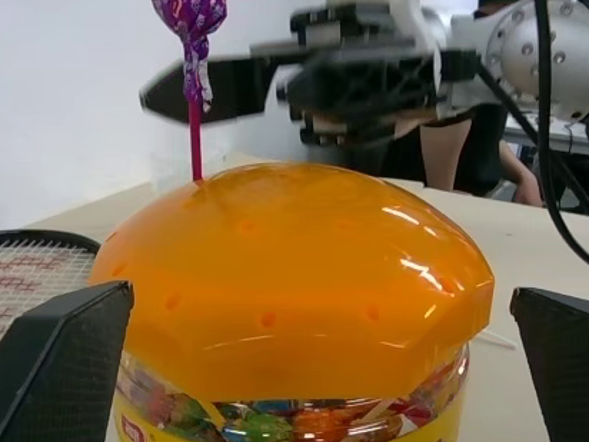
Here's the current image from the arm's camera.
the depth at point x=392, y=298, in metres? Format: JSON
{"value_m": 0.150}
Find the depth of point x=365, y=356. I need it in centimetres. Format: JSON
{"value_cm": 14.3}
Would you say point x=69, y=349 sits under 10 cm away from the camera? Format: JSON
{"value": true}
